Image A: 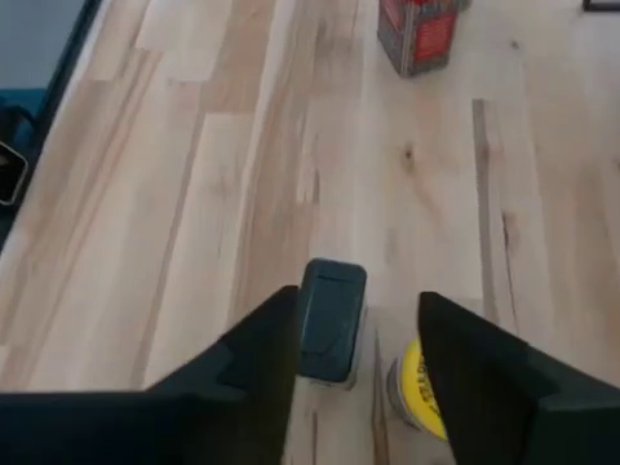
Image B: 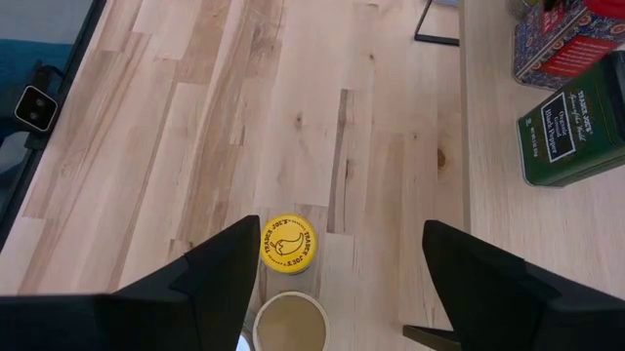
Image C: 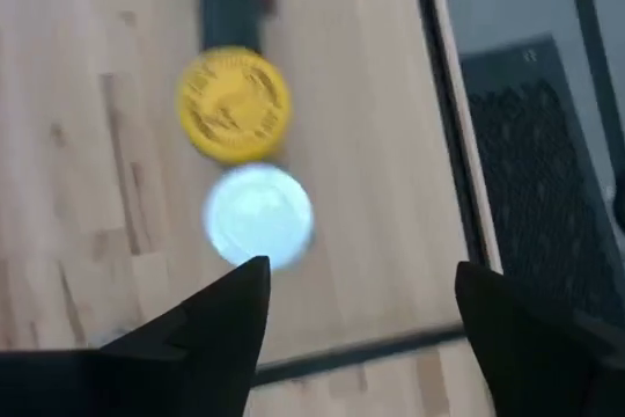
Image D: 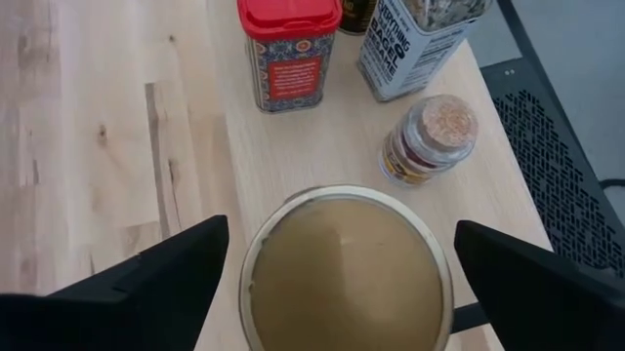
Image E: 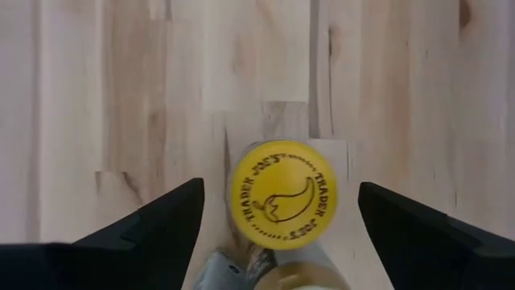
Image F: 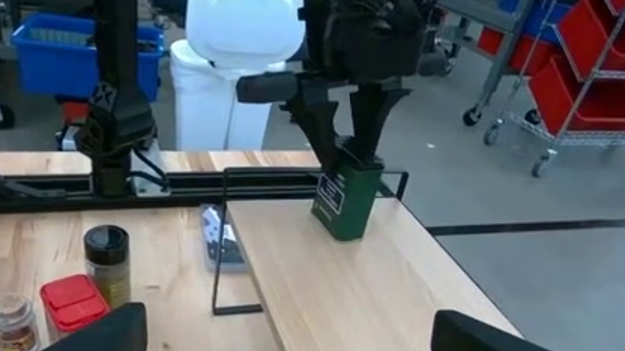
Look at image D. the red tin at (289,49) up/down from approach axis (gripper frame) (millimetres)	60 up
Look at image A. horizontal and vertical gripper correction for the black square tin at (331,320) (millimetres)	6 left, 52 down
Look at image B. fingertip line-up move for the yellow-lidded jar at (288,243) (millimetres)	32 left, 86 down
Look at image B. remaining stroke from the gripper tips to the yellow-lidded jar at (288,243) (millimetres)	129
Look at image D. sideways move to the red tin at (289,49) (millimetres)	23 left
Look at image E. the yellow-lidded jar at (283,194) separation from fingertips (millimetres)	3
